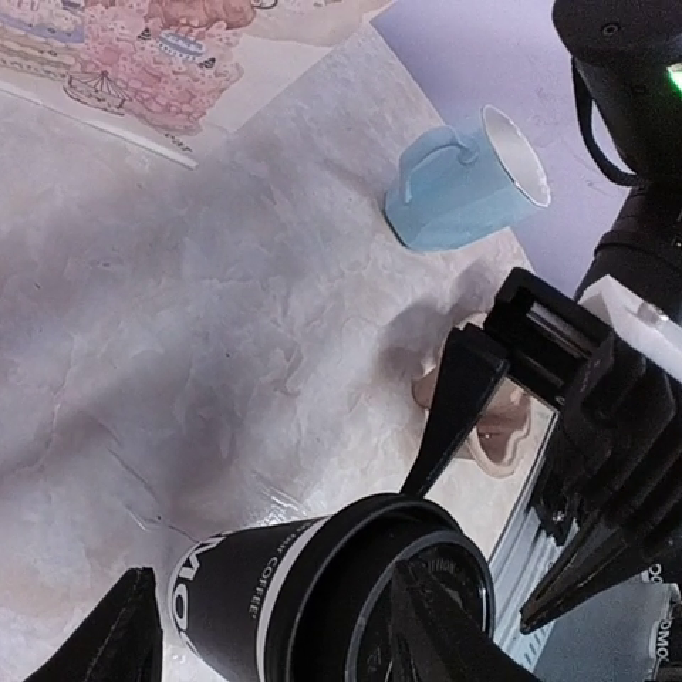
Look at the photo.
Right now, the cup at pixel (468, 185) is two hundred eighty-seven millimetres from the gripper tips.
